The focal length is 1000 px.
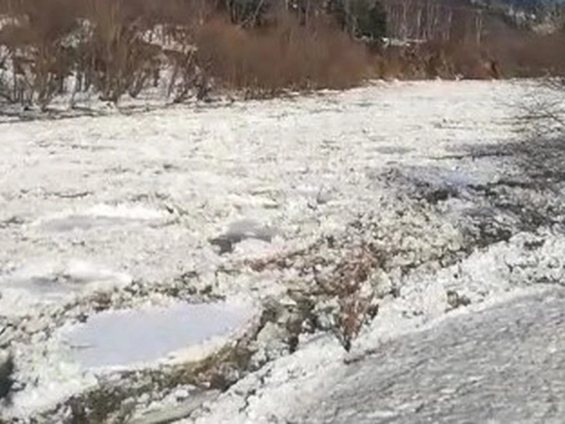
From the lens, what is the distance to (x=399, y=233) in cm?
1005

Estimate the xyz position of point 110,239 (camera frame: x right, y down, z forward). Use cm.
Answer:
(-159, 25, 928)

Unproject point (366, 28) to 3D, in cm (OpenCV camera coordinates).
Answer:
(458, -997, 5451)

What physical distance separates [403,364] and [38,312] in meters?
2.64

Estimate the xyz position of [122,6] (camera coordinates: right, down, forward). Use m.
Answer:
(-4.49, -5.76, 28.10)

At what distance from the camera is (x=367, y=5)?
5904cm

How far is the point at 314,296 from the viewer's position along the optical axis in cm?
797

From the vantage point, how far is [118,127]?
18.4 meters

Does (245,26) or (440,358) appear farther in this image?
(245,26)

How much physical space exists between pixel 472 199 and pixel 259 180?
2.70m

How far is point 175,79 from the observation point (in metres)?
26.9

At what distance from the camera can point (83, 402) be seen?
579 centimetres

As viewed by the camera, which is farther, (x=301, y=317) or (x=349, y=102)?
(x=349, y=102)

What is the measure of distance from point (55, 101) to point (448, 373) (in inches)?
754

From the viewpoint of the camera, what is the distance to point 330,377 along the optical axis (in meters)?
6.18

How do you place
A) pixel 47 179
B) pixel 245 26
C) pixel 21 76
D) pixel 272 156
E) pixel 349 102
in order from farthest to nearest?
pixel 245 26 > pixel 349 102 > pixel 21 76 > pixel 272 156 > pixel 47 179

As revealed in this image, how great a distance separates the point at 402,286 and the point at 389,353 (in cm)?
163

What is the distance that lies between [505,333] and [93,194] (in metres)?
5.76

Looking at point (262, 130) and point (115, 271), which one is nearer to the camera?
point (115, 271)

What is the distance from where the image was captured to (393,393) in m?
5.83

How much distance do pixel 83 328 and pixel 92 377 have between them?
870 millimetres

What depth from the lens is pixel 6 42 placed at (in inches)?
932

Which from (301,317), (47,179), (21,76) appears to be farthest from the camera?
(21,76)
